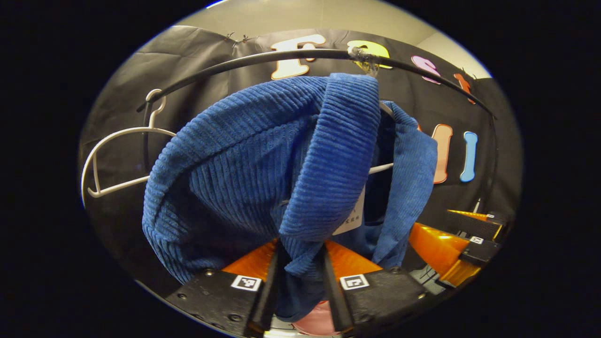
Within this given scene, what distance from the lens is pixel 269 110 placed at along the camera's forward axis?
7.1cm

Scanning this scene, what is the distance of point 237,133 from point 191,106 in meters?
0.590

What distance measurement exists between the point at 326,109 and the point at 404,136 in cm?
13.9

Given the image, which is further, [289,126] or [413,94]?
[413,94]

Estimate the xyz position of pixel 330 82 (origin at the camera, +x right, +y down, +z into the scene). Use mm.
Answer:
(18, -60, 73)

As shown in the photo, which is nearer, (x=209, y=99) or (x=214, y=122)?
(x=214, y=122)

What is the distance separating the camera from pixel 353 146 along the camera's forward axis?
0.074 meters

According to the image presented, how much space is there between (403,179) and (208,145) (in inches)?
7.53

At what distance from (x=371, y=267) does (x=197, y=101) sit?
2.317ft

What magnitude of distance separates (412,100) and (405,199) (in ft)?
1.855

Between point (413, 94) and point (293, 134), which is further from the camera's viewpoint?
point (413, 94)

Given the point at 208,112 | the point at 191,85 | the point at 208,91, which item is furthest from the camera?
the point at 208,91

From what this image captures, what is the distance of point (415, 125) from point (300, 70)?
541 millimetres

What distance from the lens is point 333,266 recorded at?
0.253ft

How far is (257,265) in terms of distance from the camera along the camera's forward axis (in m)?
0.080

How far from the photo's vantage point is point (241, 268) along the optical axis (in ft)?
0.236

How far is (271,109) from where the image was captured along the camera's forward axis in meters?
0.071

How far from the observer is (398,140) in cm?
15.3

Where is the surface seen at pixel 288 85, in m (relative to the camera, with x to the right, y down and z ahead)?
(-0.006, -0.055, 0.072)

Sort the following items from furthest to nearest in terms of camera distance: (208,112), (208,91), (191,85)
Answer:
(208,91), (191,85), (208,112)

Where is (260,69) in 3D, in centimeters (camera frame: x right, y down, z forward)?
(-18.1, -52.8, 51.3)

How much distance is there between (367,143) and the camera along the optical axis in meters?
0.077

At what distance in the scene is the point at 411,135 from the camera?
0.462 feet
